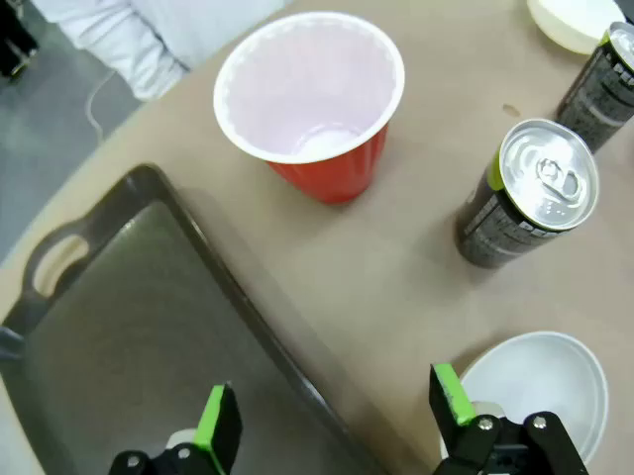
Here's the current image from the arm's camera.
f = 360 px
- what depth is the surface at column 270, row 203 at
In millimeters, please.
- 268 millimeters
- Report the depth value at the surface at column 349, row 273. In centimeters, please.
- 24.2 centimeters
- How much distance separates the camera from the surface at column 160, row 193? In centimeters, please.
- 26.0 centimeters
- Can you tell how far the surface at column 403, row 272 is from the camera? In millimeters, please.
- 234 millimeters
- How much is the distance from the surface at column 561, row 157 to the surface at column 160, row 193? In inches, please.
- 10.3 inches
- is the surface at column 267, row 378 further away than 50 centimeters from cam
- no
